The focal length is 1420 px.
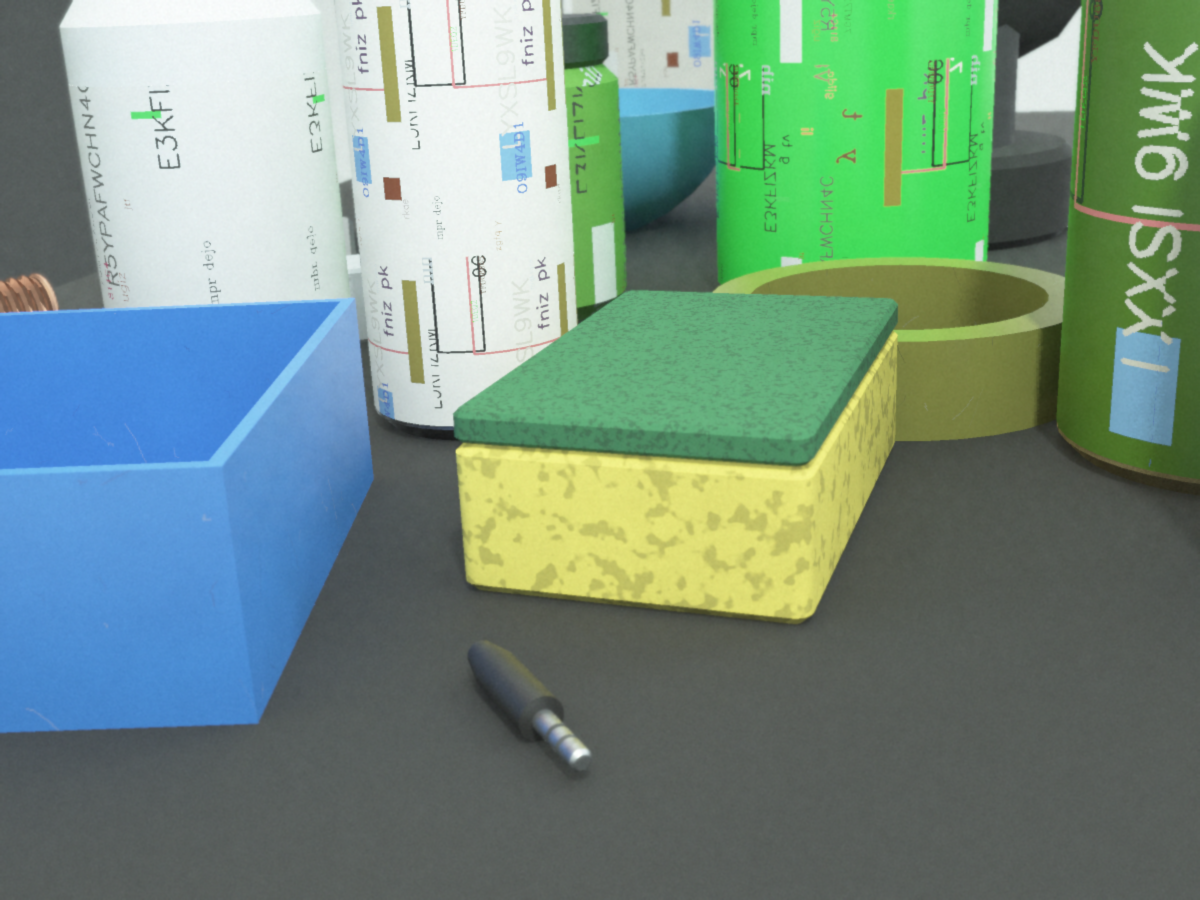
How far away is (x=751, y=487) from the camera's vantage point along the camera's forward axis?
0.773 ft

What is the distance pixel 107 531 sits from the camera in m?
0.209

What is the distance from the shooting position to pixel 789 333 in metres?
0.292

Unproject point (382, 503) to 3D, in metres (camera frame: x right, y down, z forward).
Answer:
(-0.047, 0.012, 0.308)

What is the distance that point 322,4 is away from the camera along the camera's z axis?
4.390 meters

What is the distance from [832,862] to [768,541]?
0.069 m

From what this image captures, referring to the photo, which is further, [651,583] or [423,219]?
[423,219]

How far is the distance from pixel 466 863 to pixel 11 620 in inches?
3.26

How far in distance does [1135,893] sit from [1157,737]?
0.126 feet

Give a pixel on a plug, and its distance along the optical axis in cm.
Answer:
[525, 702], 20.8 cm

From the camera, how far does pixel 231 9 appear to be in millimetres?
348

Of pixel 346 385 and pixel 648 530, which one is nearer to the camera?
pixel 648 530

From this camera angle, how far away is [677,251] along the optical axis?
563 mm

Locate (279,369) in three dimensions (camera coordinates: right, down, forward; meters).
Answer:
(-0.071, -0.018, 0.313)

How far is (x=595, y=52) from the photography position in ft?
1.440

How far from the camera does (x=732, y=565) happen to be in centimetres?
24.1

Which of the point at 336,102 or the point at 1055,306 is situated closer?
the point at 1055,306

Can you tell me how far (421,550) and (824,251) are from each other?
20.1 cm
